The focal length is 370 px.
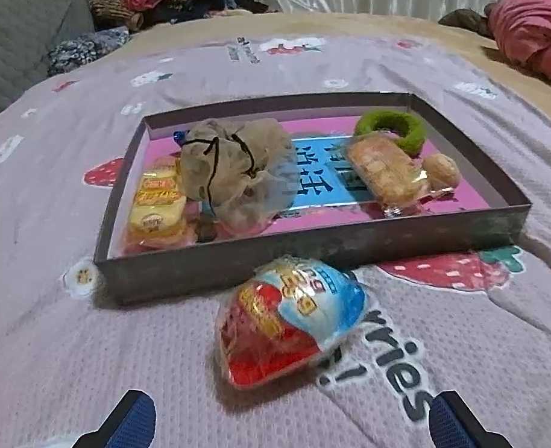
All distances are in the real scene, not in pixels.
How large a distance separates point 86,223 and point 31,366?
137mm

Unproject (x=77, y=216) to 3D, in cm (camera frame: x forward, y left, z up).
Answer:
(28.9, 17.0, 1.3)

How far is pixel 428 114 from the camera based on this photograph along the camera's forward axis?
14.83 inches

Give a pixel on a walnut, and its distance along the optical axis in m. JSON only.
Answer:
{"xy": [443, 172], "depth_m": 0.272}

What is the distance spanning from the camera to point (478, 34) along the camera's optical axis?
1323 millimetres

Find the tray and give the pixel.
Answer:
(302, 248)

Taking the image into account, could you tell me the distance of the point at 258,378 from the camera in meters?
0.146

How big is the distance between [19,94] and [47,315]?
0.923m

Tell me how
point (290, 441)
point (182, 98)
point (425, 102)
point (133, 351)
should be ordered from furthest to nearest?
point (182, 98), point (425, 102), point (133, 351), point (290, 441)

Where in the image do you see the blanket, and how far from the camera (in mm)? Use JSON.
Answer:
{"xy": [0, 362], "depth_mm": 171}

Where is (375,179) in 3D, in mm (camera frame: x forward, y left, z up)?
(267, -72, 34)

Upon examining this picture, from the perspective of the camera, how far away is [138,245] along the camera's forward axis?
0.240 metres

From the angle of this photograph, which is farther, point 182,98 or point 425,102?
point 182,98

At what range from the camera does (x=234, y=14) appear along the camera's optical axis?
166.3 centimetres

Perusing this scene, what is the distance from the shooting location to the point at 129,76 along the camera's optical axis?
617 millimetres

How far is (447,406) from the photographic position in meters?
0.092

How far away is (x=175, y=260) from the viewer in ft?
0.689

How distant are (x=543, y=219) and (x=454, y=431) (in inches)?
9.91

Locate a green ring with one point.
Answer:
(393,125)

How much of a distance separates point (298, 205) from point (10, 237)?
0.827 feet

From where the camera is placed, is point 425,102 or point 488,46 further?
point 488,46

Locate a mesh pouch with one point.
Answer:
(236, 169)
